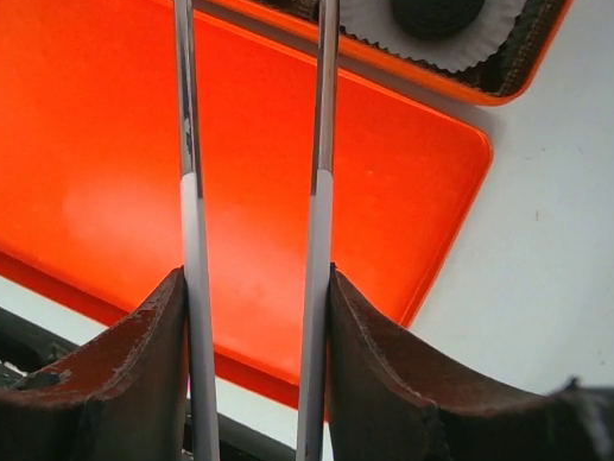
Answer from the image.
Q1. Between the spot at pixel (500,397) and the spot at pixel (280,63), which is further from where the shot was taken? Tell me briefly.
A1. The spot at pixel (280,63) sits farther back.

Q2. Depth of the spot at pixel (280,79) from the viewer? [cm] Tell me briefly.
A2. That's 29.2 centimeters.

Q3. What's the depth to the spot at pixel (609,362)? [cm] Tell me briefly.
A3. I'd estimate 31.9 centimeters.

